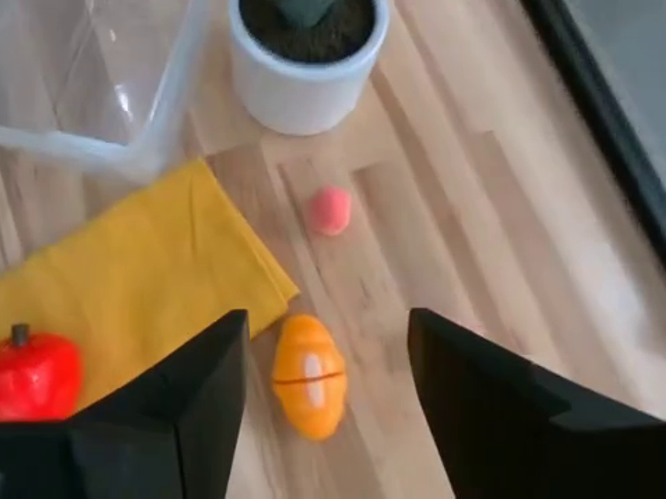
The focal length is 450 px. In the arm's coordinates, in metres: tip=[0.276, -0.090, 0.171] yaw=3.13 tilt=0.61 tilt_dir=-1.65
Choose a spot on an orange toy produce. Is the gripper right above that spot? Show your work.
Orange toy produce: at (308, 362)
Spot straight below the gripper: (297, 348)
Error right in the picture ≈ 0.007 m
Error up in the picture ≈ -0.008 m
Picture right, in the arm's axes = (cos(yaw), sin(yaw)) = (cos(3.13), sin(3.13)) = (-1.000, 0.012)
Picture up, in the arm's axes = (-sin(yaw), cos(yaw)) = (-0.012, -1.000)
Move = error right × picture right + error up × picture up = 0.007 × (-1.000, 0.012) + (-0.008) × (-0.012, -1.000) = (-0.007, 0.008) m
New position = tip + move = (0.276, -0.090) + (-0.007, 0.008) = (0.269, -0.082) m
Length of the move = √((-0.007)² + 0.008²) = 0.011 m
Lined up (within 0.02 m)? 0.011 < 0.02, so yes
